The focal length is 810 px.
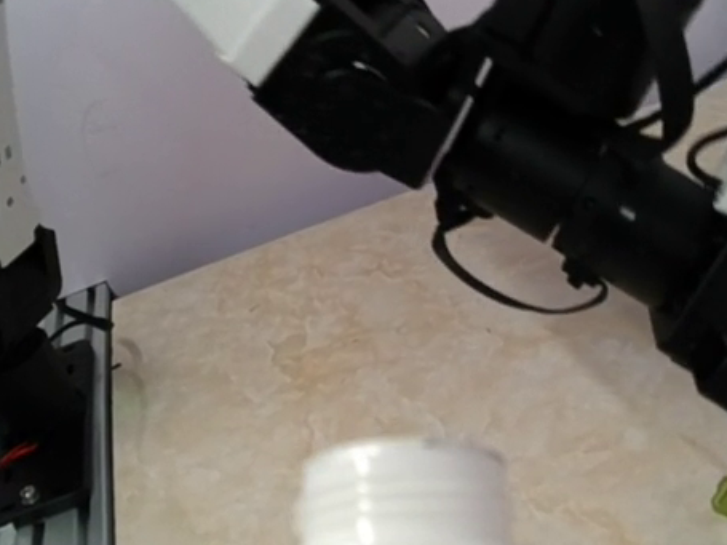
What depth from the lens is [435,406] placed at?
46.7 cm

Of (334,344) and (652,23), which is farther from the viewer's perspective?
(334,344)

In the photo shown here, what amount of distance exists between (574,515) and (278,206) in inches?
18.94

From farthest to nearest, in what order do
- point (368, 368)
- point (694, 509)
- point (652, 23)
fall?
point (368, 368)
point (694, 509)
point (652, 23)

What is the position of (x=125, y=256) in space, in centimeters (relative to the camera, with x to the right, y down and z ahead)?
(-22.4, -1.5, 75.4)

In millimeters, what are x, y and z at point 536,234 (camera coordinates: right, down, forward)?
(72, -16, 336)

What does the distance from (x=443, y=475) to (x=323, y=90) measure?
9.83 inches

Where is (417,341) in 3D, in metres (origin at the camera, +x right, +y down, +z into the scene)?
(0.036, 0.045, 0.532)

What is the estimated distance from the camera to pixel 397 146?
31.5cm

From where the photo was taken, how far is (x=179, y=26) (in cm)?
68.7

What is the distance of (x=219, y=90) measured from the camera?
0.72m

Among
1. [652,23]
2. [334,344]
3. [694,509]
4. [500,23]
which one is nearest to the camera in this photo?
[652,23]

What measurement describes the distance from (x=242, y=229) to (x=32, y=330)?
283 mm

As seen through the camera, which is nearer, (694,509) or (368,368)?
(694,509)

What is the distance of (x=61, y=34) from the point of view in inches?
26.04

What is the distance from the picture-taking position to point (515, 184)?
324 mm

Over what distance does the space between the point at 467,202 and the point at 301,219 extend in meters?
0.45

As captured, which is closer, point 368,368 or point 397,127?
point 397,127

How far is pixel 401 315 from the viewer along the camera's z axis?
56.4cm

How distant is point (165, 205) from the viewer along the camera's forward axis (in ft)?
2.45

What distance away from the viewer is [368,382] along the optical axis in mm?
505

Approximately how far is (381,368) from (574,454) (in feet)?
0.50

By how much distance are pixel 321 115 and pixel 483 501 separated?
0.829ft
